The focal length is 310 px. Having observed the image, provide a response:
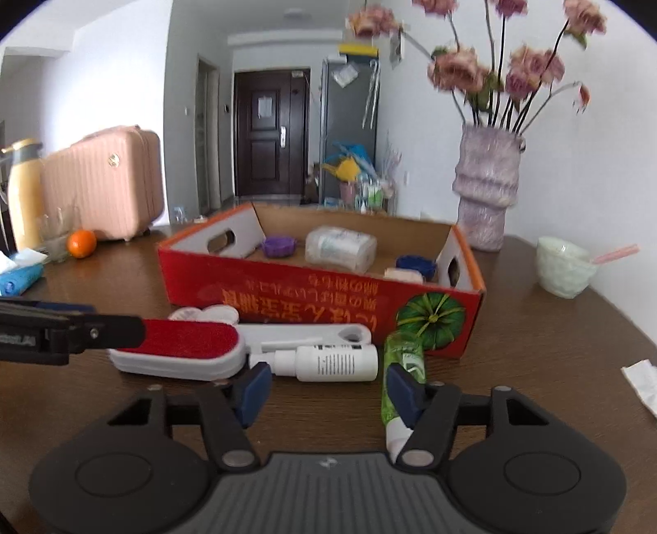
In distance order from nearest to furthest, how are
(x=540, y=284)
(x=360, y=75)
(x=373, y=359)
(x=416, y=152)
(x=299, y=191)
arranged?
(x=373, y=359) → (x=540, y=284) → (x=416, y=152) → (x=360, y=75) → (x=299, y=191)

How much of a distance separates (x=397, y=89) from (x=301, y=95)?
2.714 m

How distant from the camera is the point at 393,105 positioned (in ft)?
6.659

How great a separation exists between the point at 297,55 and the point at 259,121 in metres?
1.247

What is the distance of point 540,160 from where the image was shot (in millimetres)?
557

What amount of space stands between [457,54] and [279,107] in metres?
4.599

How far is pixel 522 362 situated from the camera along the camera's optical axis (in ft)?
0.830

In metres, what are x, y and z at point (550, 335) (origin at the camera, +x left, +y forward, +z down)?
(-0.261, 0.291, 0.047)

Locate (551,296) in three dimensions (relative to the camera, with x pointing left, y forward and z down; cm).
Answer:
(-34.0, 38.0, 0.1)

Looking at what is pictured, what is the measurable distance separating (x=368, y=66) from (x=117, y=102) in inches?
97.56

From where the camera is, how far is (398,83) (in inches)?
71.23

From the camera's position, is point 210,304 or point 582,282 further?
point 582,282

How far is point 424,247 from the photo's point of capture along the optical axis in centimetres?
43.8

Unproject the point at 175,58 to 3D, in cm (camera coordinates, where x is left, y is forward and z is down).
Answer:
(149.3, 199.3, -229.9)

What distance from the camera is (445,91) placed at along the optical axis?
488mm

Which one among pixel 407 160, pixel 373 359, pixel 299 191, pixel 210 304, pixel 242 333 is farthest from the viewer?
pixel 299 191

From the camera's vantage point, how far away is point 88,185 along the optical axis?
450 mm

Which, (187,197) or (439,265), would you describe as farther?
(187,197)

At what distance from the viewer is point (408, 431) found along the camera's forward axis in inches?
6.55

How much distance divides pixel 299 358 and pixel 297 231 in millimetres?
300

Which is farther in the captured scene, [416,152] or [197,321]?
[416,152]

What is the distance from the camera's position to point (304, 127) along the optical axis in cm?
416.6

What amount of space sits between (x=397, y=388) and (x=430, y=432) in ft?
0.126
